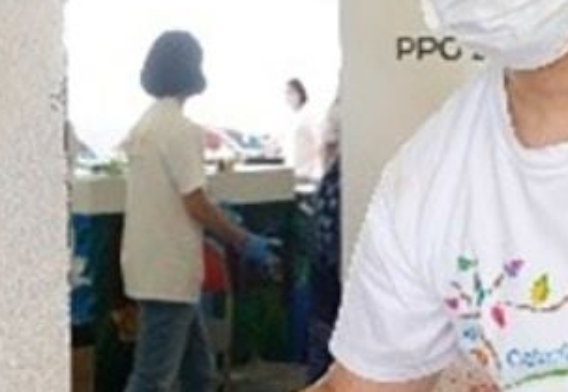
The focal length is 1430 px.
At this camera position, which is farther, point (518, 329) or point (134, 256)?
point (134, 256)

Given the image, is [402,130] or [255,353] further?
[255,353]

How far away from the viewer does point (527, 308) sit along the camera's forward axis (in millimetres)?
1254

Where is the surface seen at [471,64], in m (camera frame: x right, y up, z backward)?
(0.26, 0.18, -1.98)

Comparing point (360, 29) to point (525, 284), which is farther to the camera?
point (360, 29)

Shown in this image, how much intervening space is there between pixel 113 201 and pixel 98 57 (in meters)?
3.60

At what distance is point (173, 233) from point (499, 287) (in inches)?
125

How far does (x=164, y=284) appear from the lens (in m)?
4.43

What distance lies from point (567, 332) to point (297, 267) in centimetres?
464

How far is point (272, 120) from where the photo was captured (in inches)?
378

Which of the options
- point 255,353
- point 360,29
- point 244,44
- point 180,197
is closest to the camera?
point 360,29

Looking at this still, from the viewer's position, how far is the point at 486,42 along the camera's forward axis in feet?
4.09

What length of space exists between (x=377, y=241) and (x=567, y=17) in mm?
291

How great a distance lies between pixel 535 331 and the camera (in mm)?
1250

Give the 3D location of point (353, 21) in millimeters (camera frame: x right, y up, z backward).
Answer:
(98, 249, -2035)

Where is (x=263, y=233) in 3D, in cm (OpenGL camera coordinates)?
(-8, -15, -577)

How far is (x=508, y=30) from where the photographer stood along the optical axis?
3.99 ft

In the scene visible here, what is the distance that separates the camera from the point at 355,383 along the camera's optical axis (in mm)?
1403

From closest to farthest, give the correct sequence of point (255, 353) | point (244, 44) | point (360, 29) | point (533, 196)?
point (533, 196)
point (360, 29)
point (255, 353)
point (244, 44)

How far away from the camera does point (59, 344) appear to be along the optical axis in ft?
4.66

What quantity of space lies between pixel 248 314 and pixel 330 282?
125cm

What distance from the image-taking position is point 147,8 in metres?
8.98

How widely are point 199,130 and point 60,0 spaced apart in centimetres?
302
